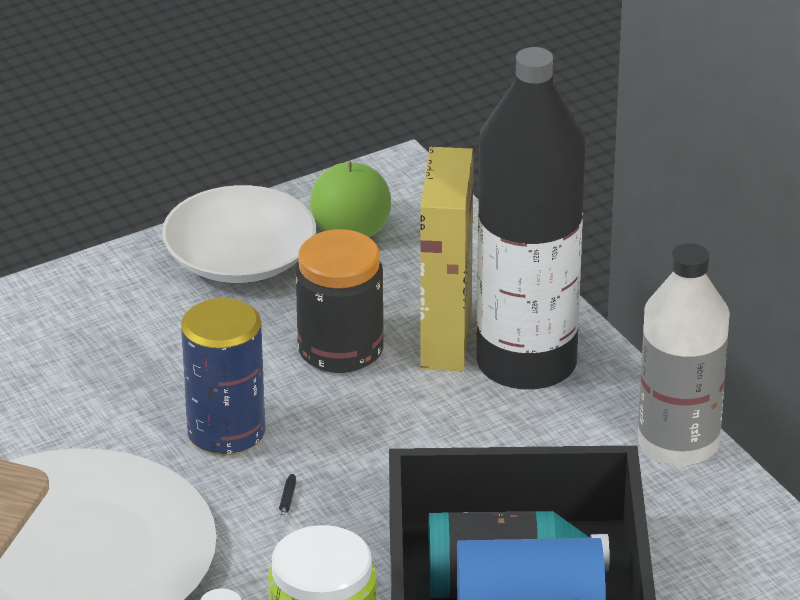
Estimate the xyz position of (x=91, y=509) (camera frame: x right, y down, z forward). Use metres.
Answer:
(-0.253, 0.172, 2.553)

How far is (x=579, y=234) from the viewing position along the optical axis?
2617 millimetres

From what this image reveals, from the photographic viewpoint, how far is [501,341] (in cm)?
265.9

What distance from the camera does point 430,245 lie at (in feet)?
8.608

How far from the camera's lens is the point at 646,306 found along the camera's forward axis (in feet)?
8.365

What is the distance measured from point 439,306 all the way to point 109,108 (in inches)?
69.69

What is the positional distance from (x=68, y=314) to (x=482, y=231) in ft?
1.320

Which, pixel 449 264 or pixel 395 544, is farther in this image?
pixel 449 264

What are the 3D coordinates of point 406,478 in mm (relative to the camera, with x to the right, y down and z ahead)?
(5, 144, 2510)

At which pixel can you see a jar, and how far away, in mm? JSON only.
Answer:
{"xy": [339, 301], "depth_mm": 2647}

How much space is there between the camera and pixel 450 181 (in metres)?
2.629

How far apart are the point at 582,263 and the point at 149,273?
52.10 inches

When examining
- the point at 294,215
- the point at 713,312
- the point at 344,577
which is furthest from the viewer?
the point at 294,215

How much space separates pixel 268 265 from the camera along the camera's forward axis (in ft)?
9.255

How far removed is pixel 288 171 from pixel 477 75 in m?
0.353

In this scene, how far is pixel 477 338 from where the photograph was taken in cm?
269.6

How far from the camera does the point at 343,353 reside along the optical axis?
8.797 feet

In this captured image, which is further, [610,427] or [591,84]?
[591,84]
